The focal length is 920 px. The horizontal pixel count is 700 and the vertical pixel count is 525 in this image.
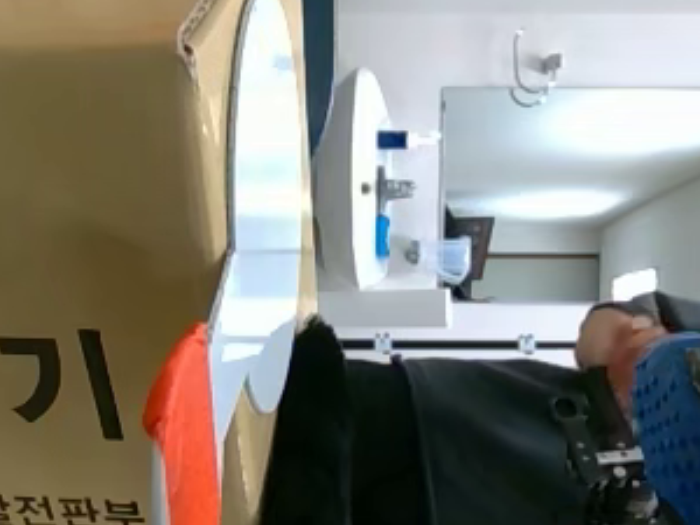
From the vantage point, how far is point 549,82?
2.70 m

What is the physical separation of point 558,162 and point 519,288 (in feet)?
1.58

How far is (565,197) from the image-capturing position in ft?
10.72

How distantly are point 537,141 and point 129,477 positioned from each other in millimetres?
2927

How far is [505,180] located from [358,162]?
98.0 cm

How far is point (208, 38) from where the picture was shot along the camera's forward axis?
0.380ft

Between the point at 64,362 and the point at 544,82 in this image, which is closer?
the point at 64,362

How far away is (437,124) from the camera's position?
2.76m

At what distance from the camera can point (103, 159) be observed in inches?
4.49

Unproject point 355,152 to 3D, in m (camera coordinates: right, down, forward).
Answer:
(0.015, -0.280, 2.395)

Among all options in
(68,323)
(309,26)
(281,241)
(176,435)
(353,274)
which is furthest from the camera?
(353,274)

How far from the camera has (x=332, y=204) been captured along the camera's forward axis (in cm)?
242.9

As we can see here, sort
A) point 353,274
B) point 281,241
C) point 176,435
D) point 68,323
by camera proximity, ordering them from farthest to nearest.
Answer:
point 353,274, point 281,241, point 68,323, point 176,435

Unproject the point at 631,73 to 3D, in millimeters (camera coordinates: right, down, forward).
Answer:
(806, -539, 2670)

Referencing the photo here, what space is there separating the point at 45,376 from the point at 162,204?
3.6cm

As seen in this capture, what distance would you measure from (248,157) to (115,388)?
0.04m

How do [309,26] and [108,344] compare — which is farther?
[309,26]

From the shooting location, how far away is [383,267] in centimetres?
265.5

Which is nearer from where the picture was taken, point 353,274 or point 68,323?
point 68,323

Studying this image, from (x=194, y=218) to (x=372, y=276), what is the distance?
242.8 cm

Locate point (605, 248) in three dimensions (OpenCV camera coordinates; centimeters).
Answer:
(91.4, -4.7, 328.8)

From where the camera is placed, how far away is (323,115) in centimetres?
61.8

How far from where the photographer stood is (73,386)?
0.13 m
